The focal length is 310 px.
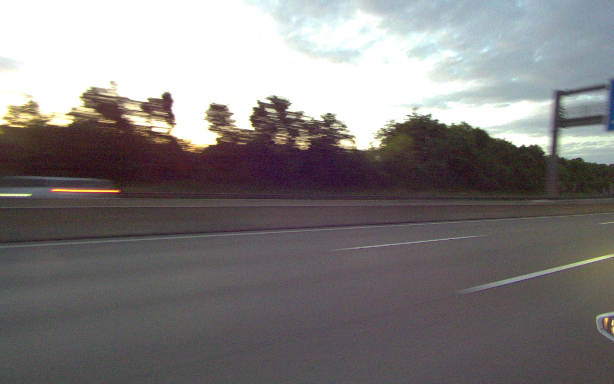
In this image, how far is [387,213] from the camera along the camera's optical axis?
1480 cm

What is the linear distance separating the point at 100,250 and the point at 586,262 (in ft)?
35.9

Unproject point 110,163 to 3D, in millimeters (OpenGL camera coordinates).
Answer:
(-19495, 2962, -30921)

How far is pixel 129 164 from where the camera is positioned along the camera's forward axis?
30.7 metres

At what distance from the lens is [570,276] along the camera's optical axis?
19.3 feet

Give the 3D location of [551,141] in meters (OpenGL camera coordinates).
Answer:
(21.57, 4.54, -28.06)

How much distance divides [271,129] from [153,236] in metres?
31.2

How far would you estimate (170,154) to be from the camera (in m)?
33.8

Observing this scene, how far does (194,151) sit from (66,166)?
1256cm

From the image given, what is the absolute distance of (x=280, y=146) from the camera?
3826cm

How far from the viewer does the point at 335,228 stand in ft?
41.0

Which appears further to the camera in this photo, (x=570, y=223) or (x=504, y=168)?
(x=504, y=168)

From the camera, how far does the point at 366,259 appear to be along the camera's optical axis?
22.6 feet

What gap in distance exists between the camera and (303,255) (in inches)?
284

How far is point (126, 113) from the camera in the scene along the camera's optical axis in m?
32.1

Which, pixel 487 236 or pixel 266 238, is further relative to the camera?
pixel 487 236

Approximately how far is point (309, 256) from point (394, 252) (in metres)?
2.16

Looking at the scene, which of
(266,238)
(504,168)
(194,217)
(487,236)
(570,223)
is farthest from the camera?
(504,168)

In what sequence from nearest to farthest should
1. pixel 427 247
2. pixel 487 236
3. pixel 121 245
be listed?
pixel 121 245 < pixel 427 247 < pixel 487 236

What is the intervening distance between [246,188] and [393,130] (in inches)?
1613

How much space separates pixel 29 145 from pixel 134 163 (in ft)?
30.0

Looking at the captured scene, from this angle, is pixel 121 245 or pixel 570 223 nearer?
pixel 121 245

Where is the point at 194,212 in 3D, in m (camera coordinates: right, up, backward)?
(-3.70, -0.57, -10.17)
